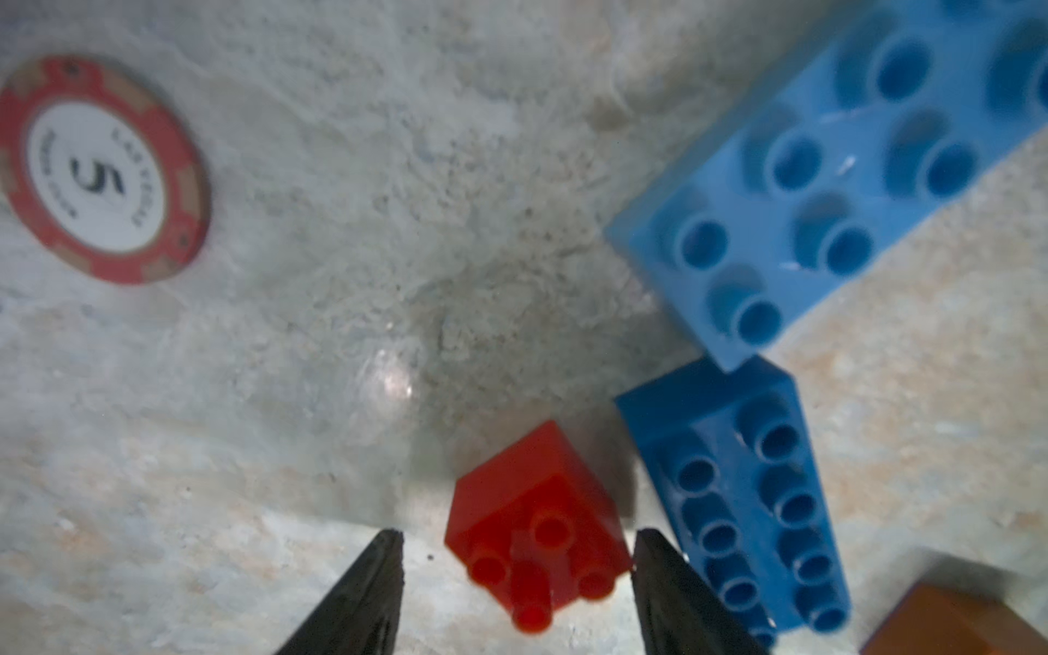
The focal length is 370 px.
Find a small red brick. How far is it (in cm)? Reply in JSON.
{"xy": [528, 510], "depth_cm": 7.7}
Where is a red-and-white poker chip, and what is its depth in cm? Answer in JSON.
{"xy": [105, 170], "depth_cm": 7.4}
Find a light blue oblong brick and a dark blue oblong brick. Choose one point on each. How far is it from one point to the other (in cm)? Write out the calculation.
Light blue oblong brick: at (822, 187), depth ≈ 5.8 cm
Dark blue oblong brick: at (747, 510), depth ≈ 7.9 cm
Gap across the image ≈ 5.7 cm
Depth gap = 7.9 - 5.8 = 2.1 cm
Straight-line distance = √(gap across the image² + depth gap²) = √(5.7² + 2.1²) = 6.1 cm
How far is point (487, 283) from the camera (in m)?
0.08
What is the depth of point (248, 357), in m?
0.09
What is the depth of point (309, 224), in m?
0.08
